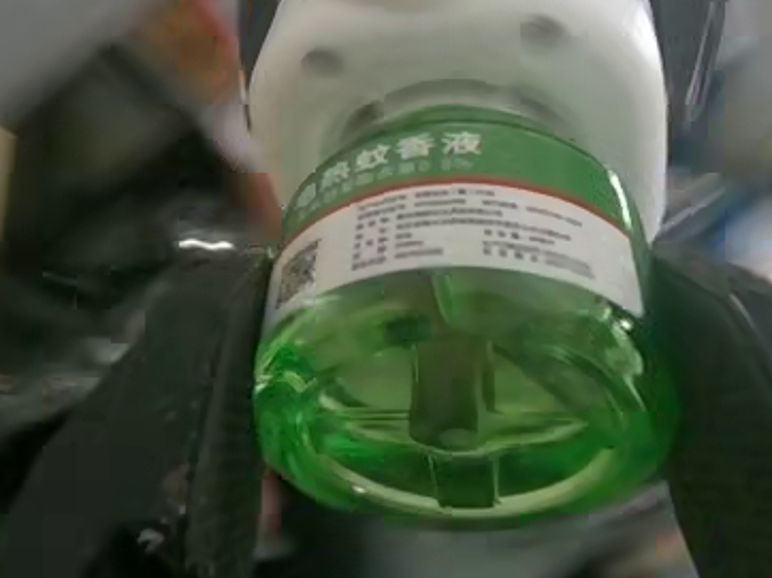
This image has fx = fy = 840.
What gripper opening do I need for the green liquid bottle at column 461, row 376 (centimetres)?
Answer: About 3.5 cm.
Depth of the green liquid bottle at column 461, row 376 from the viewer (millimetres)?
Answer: Roughly 77 mm.
